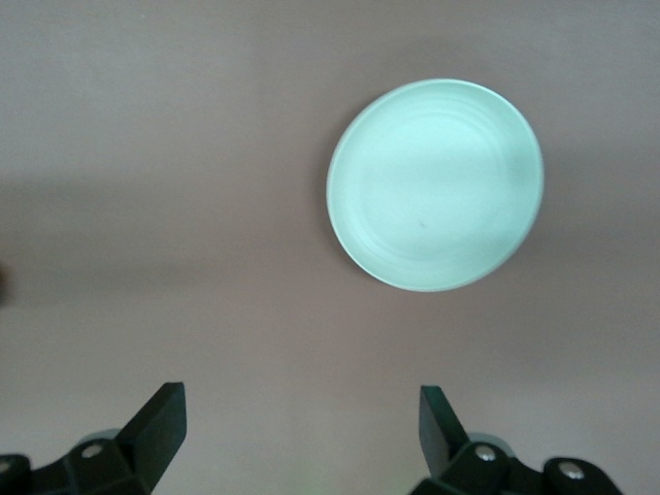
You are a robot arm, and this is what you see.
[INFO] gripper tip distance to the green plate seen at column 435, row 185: 12.9 in
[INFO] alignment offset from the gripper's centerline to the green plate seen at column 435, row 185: right by 5.0 in / up by 3.8 in
